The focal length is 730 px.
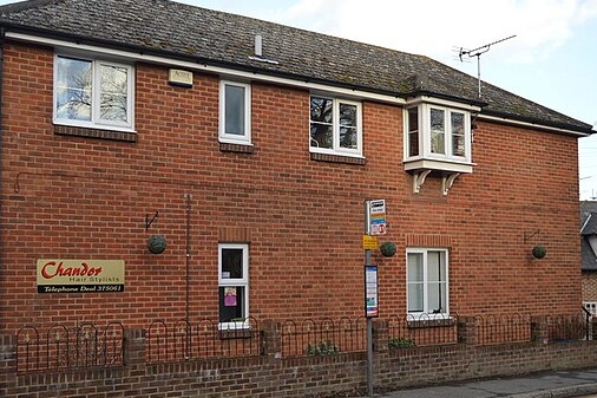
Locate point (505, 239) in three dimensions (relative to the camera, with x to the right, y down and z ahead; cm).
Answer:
(498, 97, 1776)

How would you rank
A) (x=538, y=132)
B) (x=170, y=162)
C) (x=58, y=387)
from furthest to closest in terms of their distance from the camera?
1. (x=538, y=132)
2. (x=170, y=162)
3. (x=58, y=387)

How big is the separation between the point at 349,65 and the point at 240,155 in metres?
4.21

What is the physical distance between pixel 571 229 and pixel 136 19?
39.7ft

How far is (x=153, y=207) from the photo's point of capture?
42.1ft

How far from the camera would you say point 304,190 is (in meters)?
14.7

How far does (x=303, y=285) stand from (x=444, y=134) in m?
4.90

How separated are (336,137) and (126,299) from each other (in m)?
5.69

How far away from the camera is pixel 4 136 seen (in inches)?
453

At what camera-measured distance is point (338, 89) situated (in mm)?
15193

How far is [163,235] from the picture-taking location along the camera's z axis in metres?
12.8

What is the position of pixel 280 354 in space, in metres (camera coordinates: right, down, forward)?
(-0.31, 2.59, 12.09)

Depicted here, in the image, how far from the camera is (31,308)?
1139 centimetres

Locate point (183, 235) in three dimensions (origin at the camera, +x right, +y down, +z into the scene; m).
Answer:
(-2.06, 0.66, 13.09)

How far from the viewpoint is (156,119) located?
13.0m

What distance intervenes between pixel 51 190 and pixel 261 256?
13.5 ft

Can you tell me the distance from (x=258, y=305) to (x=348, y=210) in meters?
2.94

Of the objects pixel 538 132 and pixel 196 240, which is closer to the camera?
pixel 196 240

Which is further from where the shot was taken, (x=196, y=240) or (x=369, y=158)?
(x=369, y=158)

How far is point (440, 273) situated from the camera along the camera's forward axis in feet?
55.0

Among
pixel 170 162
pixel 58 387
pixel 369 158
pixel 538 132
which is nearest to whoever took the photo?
pixel 58 387

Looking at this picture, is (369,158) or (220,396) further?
(369,158)

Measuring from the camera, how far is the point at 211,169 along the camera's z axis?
13.6 m
